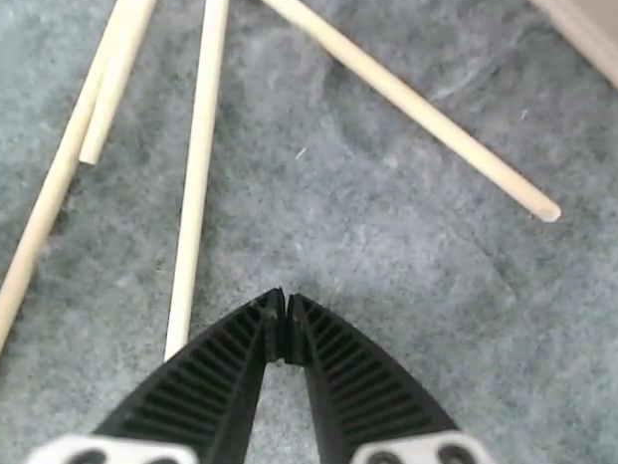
camera to the loose chopsticks at column 196, row 182 distance pls
Answer in cm. No need to be exact. Don't use digits.
=> twelve centimetres
Measure how far the loose chopsticks at column 196, row 182 and the surface at column 319, row 49 are from each other. Answer in cm. No need to be exact. Don't use digits.
=> five centimetres
Say the depth of the surface at column 10, row 53. Answer in cm. No need to be exact. Don't use digits.
=> twelve centimetres
Camera-to-surface at column 537, row 124 range? Answer in cm. No need to be exact. Don't use digits.
=> thirteen centimetres
How far is the surface at column 499, row 231 from me, looking through this camera? Answer in cm. No need to be exact. Don't use digits.
=> thirteen centimetres
So how far away from us is the surface at column 319, row 49 in this picture? Answer in cm. No need to be exact. Don't use digits.
=> twelve centimetres
How far apart are the surface at column 356, row 59 and the surface at column 227, row 71 in real space, point to point? Answer in cm. No need to be exact. Don't use digits.
=> four centimetres
The surface at column 207, row 70 is less than 26 centimetres from camera, true? Return a boolean.
=> true
